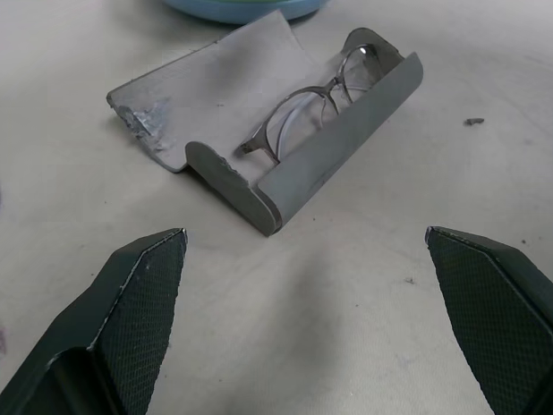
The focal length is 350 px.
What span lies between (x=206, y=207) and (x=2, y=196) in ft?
0.351

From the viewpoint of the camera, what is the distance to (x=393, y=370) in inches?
5.39

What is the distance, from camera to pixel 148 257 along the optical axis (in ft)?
0.252

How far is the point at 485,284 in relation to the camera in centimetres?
7.5

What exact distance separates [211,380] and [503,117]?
0.815 ft

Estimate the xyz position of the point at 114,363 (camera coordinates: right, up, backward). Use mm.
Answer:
(-28, -27, -60)

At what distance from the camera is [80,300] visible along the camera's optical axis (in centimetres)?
6.4

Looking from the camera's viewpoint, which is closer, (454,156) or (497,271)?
(497,271)

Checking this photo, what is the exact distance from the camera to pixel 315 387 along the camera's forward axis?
0.132 metres

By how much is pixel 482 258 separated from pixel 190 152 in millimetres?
139

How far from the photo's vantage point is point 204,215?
0.178 m

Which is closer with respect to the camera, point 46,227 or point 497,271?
point 497,271

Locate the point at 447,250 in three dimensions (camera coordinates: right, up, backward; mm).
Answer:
(45, -11, -92)

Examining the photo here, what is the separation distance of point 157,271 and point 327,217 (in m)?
0.114

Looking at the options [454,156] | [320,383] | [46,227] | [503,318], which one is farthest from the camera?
[454,156]

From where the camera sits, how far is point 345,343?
14.2 centimetres

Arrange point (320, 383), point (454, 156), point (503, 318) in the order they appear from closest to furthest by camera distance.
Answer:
1. point (503, 318)
2. point (320, 383)
3. point (454, 156)

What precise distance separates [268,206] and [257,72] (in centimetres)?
13.5

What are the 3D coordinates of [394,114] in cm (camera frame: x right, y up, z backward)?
(7.9, 6.3, -23.6)

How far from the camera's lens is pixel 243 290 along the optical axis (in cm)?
15.4

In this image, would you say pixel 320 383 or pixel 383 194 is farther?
pixel 383 194

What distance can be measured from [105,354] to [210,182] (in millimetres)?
125

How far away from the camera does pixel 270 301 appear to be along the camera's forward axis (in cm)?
15.2
